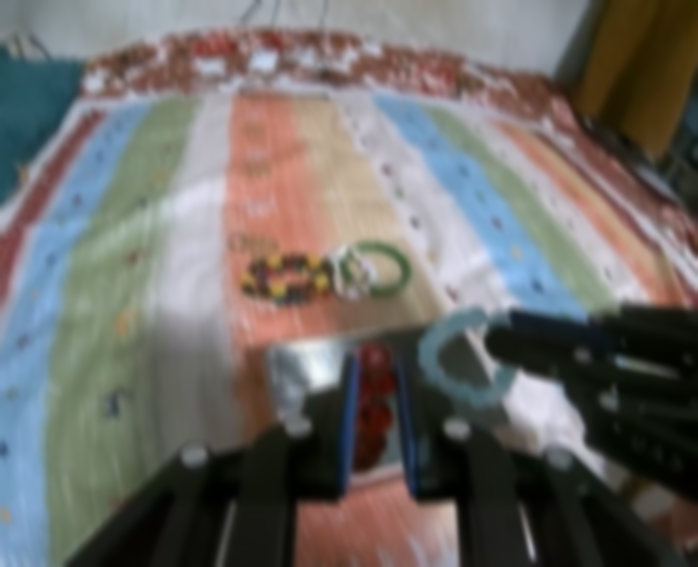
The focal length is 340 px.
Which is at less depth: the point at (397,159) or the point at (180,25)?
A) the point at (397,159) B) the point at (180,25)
A) the point at (397,159)
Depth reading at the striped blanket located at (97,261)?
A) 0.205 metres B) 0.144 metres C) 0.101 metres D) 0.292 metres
D) 0.292 metres
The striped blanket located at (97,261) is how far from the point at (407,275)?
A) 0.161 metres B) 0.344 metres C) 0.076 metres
B) 0.344 metres
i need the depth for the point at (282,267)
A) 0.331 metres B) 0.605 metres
A) 0.331 metres
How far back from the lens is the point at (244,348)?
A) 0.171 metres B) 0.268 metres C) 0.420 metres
B) 0.268 metres
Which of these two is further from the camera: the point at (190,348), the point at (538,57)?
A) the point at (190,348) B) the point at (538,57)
B) the point at (538,57)
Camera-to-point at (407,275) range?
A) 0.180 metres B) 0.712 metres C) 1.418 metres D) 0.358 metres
D) 0.358 metres
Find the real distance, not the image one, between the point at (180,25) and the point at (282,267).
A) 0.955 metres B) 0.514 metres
A) 0.955 metres
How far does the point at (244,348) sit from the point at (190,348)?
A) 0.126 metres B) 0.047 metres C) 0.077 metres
B) 0.047 metres
